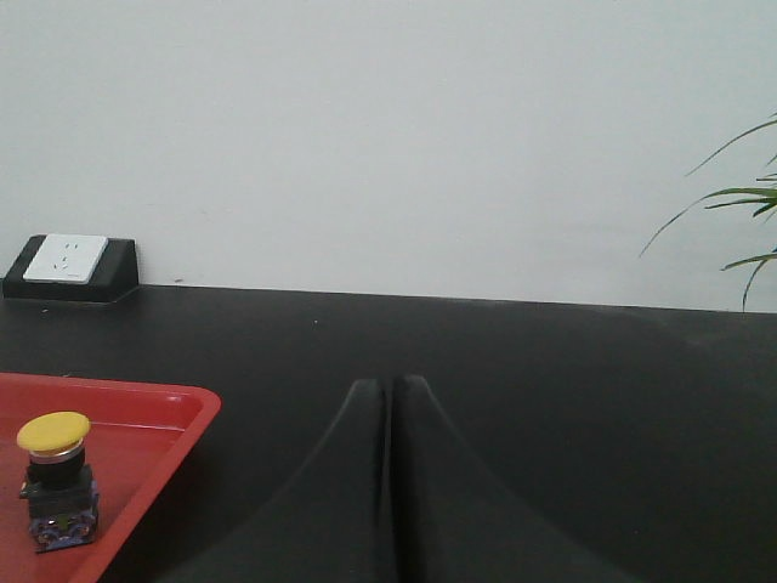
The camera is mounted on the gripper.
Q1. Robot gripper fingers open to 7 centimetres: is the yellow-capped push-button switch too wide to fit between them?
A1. no

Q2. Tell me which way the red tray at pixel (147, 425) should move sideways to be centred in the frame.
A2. right

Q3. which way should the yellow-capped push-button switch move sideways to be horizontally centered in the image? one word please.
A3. right

